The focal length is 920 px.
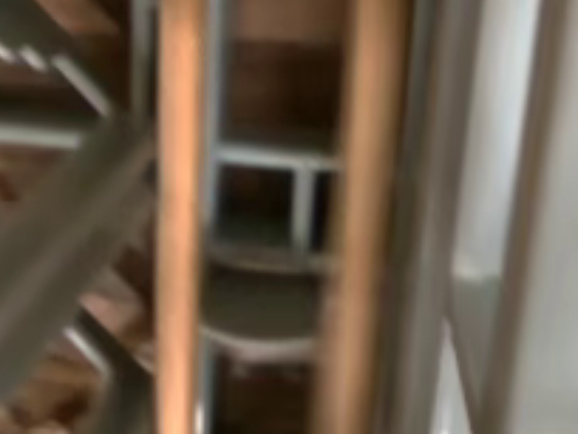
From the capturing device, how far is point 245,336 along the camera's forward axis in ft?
0.519

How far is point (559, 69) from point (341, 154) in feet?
0.280

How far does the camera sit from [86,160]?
0.141 m

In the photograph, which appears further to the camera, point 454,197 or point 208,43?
point 208,43

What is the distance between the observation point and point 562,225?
0.228 ft

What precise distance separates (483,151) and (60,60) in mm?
83

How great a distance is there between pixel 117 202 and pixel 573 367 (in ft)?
0.264

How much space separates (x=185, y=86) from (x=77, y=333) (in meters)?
0.065

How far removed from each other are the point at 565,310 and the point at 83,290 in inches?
2.62

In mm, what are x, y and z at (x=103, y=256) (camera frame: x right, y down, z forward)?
(-26, 5, 128)

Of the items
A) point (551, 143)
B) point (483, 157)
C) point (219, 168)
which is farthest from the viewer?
point (219, 168)

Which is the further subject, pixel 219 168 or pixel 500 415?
pixel 219 168

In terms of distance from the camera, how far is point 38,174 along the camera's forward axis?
173mm

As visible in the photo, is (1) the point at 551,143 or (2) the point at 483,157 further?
(2) the point at 483,157

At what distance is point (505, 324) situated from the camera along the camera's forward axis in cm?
7.5

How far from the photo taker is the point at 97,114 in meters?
0.164

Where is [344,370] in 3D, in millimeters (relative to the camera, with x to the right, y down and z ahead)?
(9, 25, 157)

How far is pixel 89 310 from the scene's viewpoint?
0.606ft

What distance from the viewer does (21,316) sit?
3.93 inches

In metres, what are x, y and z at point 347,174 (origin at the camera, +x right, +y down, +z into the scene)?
(0.009, -0.007, 0.150)

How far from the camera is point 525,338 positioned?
0.073 m

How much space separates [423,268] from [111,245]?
0.044 metres

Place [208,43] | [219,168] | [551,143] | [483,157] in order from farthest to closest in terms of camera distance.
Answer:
1. [219,168]
2. [208,43]
3. [483,157]
4. [551,143]
